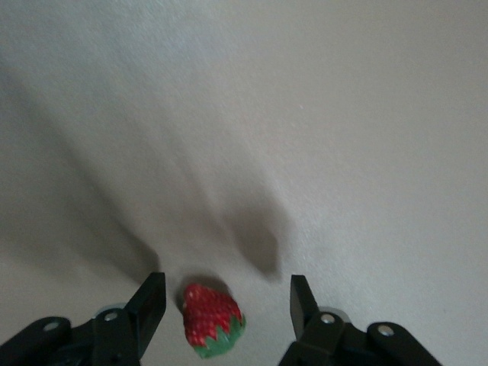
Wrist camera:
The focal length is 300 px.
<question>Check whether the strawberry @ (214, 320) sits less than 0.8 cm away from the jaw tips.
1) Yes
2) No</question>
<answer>2</answer>
